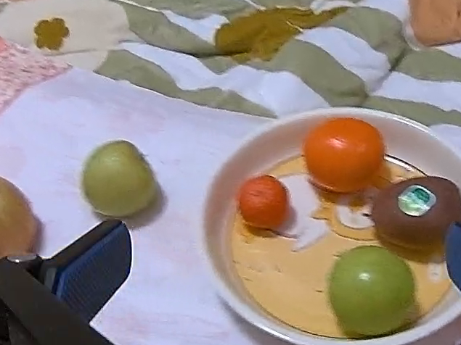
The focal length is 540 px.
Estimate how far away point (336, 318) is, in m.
0.296
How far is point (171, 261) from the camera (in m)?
0.359
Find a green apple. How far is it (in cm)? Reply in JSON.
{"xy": [117, 174], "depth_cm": 36.7}
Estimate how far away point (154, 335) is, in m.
0.313
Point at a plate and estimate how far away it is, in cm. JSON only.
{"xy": [412, 145], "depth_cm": 40.5}
